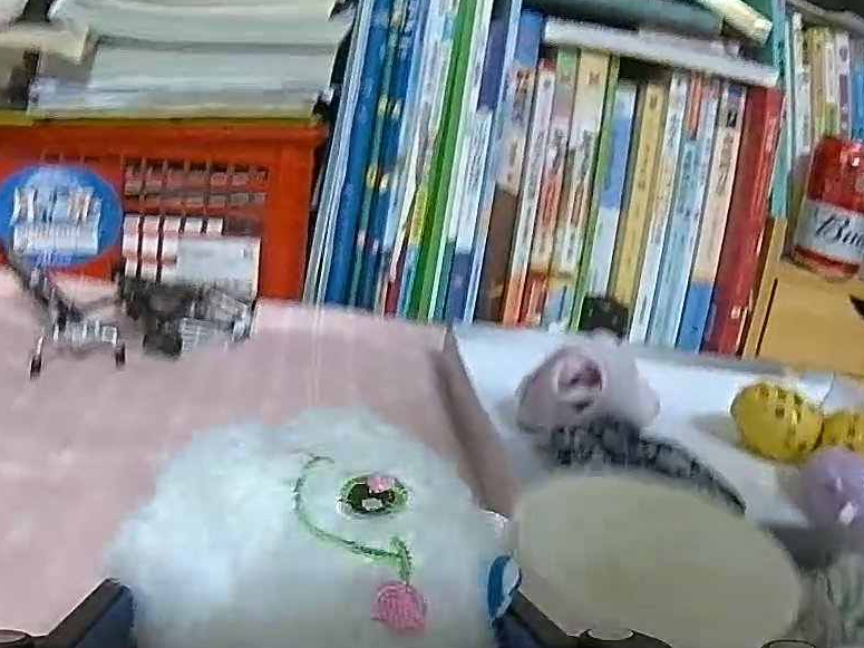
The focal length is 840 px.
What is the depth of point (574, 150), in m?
0.61
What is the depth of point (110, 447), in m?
0.39
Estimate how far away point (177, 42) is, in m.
0.53
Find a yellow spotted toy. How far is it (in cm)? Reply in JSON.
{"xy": [777, 419], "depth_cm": 42.3}
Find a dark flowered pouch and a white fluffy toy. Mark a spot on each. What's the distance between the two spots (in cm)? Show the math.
Dark flowered pouch: at (604, 444), depth ≈ 38.4 cm
White fluffy toy: at (319, 580), depth ≈ 12.5 cm
Offset in the image plane ≈ 13.9 cm
Depth offset = 38.4 - 12.5 = 25.9 cm
Total distance = sqrt(offset in the image plane^2 + depth offset^2) = sqrt(13.9^2 + 25.9^2) = 29.4 cm
